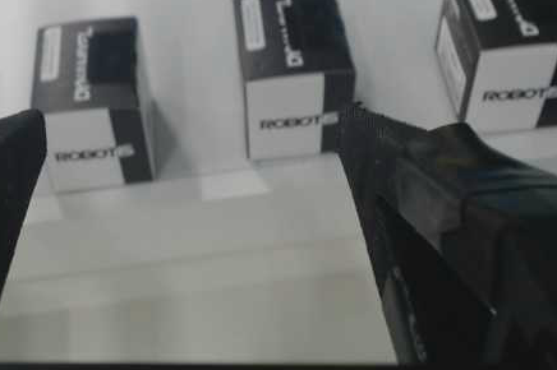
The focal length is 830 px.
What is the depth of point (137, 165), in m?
0.376
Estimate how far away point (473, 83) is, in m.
0.361
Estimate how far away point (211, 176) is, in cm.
38.7
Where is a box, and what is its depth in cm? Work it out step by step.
Position in the image: (294, 52)
Endpoints: (243, 77), (352, 67)
Span in pixels = √((352 - 243)² + (77 - 67)²) = 109 px
Actual span ≈ 4.6 cm
Distance = focal length × actual span / span in pixels = 830 × 4.6 / 109 = 35.0 cm
